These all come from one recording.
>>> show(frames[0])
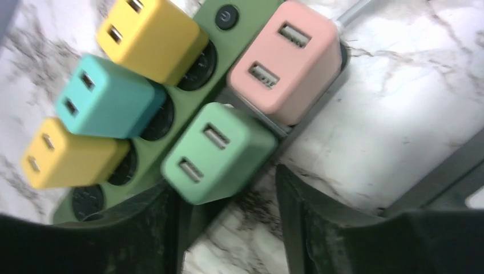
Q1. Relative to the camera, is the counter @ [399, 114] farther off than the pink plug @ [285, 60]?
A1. yep

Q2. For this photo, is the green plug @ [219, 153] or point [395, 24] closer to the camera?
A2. the green plug @ [219, 153]

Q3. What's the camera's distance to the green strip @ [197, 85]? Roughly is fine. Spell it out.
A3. one hundred fifty-six millimetres

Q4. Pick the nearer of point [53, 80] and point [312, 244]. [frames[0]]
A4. point [312, 244]

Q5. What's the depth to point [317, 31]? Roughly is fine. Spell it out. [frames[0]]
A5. ninety-six millimetres

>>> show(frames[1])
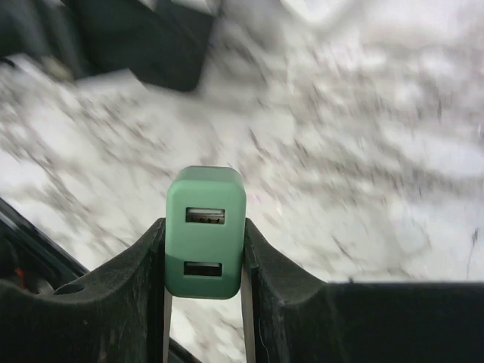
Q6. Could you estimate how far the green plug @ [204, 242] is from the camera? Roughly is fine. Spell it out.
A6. one hundred seven millimetres

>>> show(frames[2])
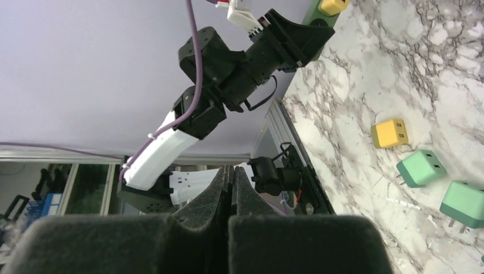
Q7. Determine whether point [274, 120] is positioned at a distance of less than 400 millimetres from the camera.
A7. nope

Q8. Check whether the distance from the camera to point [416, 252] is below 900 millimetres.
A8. yep

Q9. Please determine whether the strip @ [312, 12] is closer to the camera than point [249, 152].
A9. yep

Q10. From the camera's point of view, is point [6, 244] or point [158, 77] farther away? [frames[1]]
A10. point [6, 244]

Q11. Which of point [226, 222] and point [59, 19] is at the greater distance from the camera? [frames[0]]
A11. point [59, 19]

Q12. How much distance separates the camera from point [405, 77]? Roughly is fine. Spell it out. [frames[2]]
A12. four hundred two millimetres

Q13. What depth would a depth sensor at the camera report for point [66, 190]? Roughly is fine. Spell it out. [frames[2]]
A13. one thousand nine hundred fifty-seven millimetres

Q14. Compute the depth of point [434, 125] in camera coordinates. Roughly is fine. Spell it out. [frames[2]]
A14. three hundred fifty-six millimetres

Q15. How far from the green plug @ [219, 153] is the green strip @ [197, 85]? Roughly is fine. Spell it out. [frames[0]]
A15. seventy-three millimetres

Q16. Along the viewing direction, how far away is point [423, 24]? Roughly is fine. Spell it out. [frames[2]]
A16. three hundred seventy-six millimetres

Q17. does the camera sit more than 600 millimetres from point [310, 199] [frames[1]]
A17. nope

